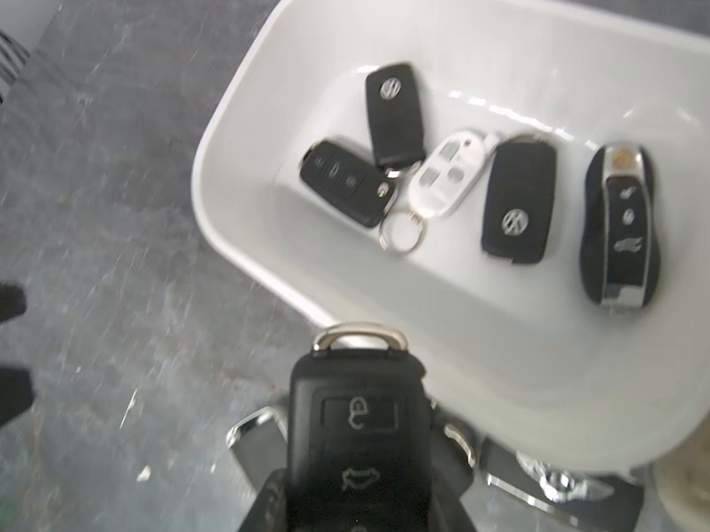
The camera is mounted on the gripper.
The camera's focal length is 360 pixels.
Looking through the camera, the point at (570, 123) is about 20 cm away.
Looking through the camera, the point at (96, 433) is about 27 cm away.
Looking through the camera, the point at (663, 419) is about 12 cm away.
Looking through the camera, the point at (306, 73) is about 24 cm away.
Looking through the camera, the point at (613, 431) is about 14 cm away.
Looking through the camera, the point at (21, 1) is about 42 cm away.
